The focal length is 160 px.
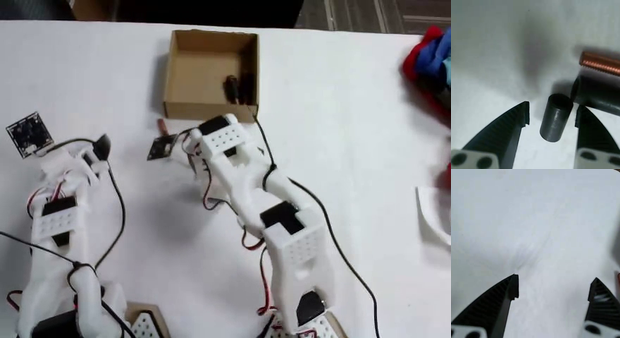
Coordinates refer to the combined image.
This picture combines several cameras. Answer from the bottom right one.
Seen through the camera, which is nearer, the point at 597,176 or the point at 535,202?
the point at 535,202

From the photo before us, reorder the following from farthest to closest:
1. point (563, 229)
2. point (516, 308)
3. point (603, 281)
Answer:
point (563, 229) > point (603, 281) > point (516, 308)

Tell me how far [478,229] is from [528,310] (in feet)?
0.39

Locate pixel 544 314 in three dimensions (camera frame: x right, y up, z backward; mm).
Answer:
(10, -67, -176)

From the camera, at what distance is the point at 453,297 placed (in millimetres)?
162

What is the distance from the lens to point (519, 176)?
10.37 inches

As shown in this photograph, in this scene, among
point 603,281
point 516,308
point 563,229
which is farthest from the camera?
point 563,229

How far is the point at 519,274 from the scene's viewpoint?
0.620 ft

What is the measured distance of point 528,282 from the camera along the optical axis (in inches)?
7.37

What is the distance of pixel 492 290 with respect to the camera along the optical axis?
10.6 cm

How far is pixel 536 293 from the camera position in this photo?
18.4 centimetres

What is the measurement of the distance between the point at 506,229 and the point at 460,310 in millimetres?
112

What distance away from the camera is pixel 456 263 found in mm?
178

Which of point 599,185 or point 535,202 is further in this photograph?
point 599,185

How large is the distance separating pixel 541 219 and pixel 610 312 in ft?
0.55

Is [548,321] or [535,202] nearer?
[548,321]

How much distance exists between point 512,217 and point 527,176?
0.09 meters

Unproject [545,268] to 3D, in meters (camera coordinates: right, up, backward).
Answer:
(0.013, -0.018, -0.201)

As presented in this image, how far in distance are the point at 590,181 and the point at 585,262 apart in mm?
167

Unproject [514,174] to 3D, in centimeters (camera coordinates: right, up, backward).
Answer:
(-3.4, 13.2, -26.4)

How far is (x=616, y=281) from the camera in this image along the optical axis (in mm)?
215

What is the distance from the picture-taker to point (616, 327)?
3.11 inches

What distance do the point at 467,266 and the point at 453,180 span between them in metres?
0.14
